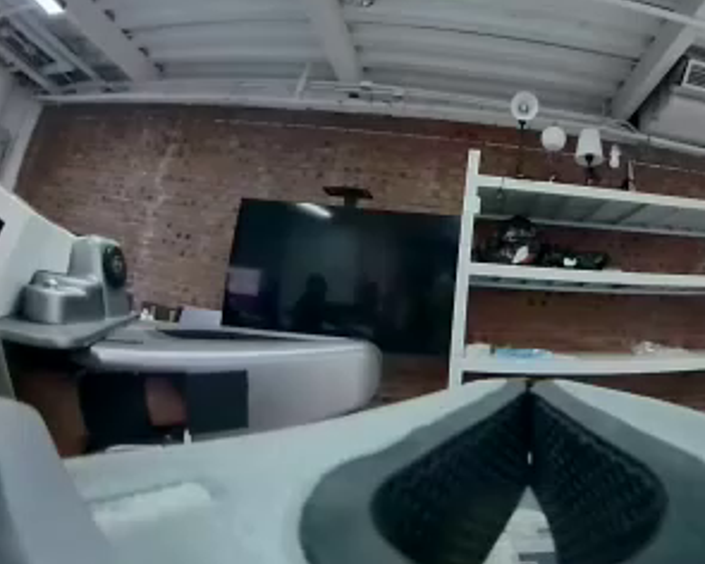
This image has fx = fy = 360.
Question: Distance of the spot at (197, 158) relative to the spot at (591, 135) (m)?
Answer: roughly 2.776m

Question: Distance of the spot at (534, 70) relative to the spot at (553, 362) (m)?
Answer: roughly 1.901m

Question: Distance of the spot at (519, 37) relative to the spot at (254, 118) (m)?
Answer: roughly 2.006m

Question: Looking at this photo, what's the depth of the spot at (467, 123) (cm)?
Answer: roughly 225.5cm

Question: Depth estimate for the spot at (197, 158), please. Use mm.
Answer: roughly 2845mm

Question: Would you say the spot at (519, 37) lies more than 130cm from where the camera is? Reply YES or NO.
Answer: YES

